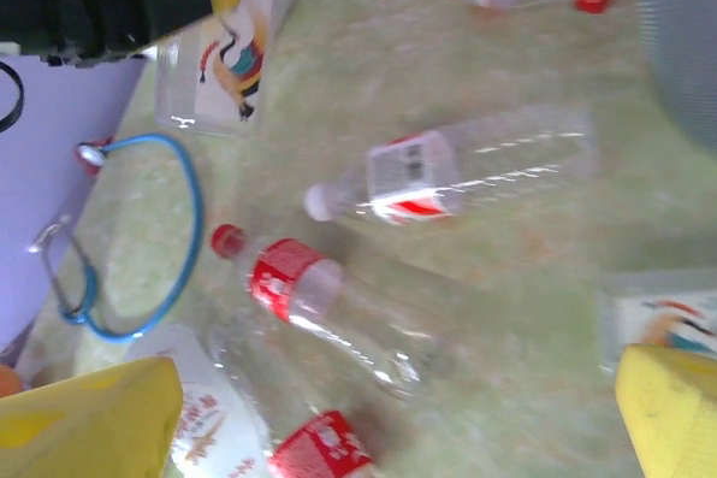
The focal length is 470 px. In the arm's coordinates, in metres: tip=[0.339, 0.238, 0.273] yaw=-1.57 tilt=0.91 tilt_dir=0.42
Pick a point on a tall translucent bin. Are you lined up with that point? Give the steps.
Tall translucent bin: at (710, 21)
Going straight down, the gripper lands at: (579, 367)
Error right in the picture ≈ 0.089 m
Error up in the picture ≈ 0.122 m
Picture right, in the arm's axes = (cos(yaw), sin(yaw)) = (cos(-1.57), sin(-1.57)) = (0.001, -1.000)
Picture up, in the arm's axes = (-sin(yaw), cos(yaw)) = (1.000, 0.001)
Move = error right · picture right + error up · picture up = 0.089 · (0.001, -1.000) + 0.122 · (1.000, 0.001) = (0.122, -0.089) m
New position = tip + move = (0.339, 0.238) + (0.122, -0.089) = (0.461, 0.149) m
Distance to move = √(0.122² + (-0.089)²) = 0.151 m
Lined up (within 0.02 m)? 0.151 ≥ 0.02, so no
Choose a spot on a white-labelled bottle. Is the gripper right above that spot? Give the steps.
White-labelled bottle: at (451, 177)
Going straight down, the gripper lands at: (579, 367)
Error right in the picture ≈ -0.063 m
Error up in the picture ≈ 0.134 m
Picture right, in the arm's axes = (cos(yaw), sin(yaw)) = (cos(-1.57), sin(-1.57)) = (0.001, -1.000)
Picture up, in the arm's axes = (-sin(yaw), cos(yaw)) = (1.000, 0.001)
Move = error right · picture right + error up · picture up = -0.063 · (0.001, -1.000) + 0.134 · (1.000, 0.001) = (0.134, 0.063) m
New position = tip + move = (0.339, 0.238) + (0.134, 0.063) = (0.473, 0.301) m
Distance to move = √(0.134² + 0.063²) = 0.148 m
Lined up (within 0.02 m)? 0.148 ≥ 0.02, so no
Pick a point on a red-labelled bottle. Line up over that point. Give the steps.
Red-labelled bottle: at (326, 304)
Going straight down, the gripper lands at: (579, 367)
Error right in the picture ≈ -0.171 m
Error up in the picture ≈ 0.051 m
Picture right, in the arm's axes = (cos(yaw), sin(yaw)) = (cos(-1.57), sin(-1.57)) = (0.001, -1.000)
Picture up, in the arm's axes = (-sin(yaw), cos(yaw)) = (1.000, 0.001)
Move = error right · picture right + error up · picture up = -0.171 · (0.001, -1.000) + 0.051 · (1.000, 0.001) = (0.051, 0.171) m
New position = tip + move = (0.339, 0.238) + (0.051, 0.171) = (0.390, 0.409) m
Distance to move = √(0.051² + 0.171²) = 0.178 m
Already lined up (within 0.02 m)? 0.178 ≥ 0.02, so no
